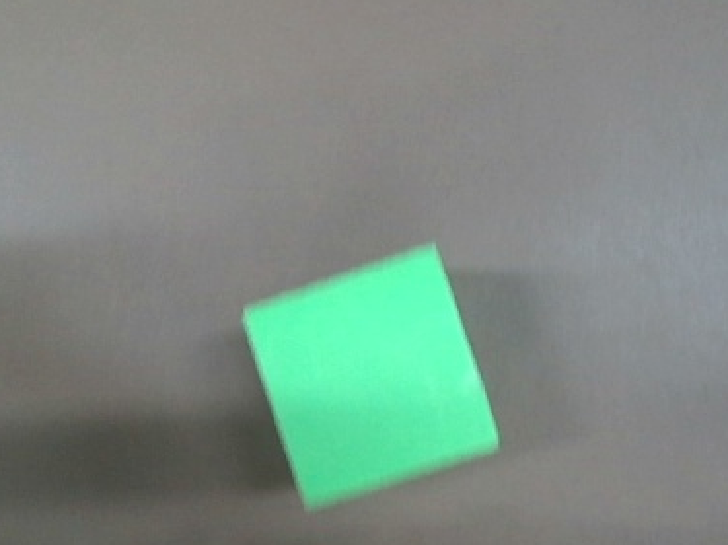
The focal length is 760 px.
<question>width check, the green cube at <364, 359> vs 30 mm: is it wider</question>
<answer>Yes</answer>
